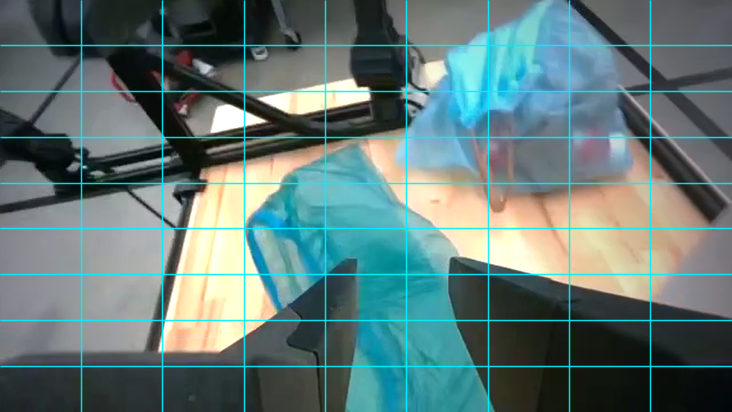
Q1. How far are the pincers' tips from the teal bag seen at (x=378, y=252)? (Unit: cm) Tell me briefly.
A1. 31.8 cm.

